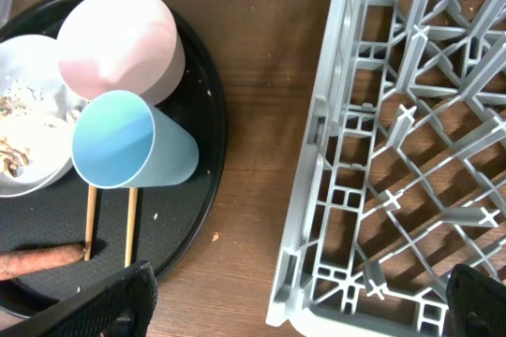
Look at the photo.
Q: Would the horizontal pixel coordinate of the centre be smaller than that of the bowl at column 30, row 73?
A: No
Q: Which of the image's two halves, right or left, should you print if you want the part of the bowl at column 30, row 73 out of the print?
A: Right
